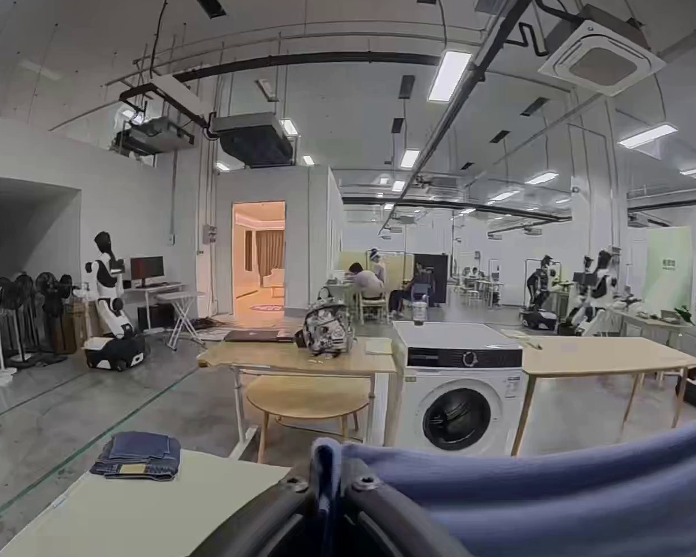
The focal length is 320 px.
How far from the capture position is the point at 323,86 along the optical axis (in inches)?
259.11

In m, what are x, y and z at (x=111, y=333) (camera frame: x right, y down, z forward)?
(-2.819, 0.579, 3.113)

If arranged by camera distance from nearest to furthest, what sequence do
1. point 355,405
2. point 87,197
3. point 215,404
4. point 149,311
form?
point 355,405 < point 215,404 < point 87,197 < point 149,311

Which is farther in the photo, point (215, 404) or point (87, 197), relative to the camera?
point (87, 197)

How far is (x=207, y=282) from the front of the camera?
19.637ft

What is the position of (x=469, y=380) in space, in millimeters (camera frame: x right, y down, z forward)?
(566, 450, 1360)

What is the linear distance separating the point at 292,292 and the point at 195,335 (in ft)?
7.713

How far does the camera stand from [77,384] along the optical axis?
94.60 inches

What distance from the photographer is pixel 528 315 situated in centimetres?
601.5

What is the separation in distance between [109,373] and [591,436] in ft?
15.543

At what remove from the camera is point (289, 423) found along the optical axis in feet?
7.157

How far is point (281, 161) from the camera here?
20.035 ft

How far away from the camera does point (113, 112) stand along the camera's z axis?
4.322 meters

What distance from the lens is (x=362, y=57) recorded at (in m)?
3.360

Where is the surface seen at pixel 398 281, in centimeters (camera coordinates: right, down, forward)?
(114.4, 6.6, 728.6)

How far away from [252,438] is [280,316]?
4.331m

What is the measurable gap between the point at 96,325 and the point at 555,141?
9926 mm

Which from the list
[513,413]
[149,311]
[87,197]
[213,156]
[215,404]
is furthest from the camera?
[213,156]

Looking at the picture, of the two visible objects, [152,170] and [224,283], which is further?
[224,283]

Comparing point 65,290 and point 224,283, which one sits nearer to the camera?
point 65,290

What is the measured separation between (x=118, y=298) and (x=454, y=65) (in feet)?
15.023

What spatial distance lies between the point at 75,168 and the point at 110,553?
504.2 centimetres

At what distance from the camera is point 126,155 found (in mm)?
4752
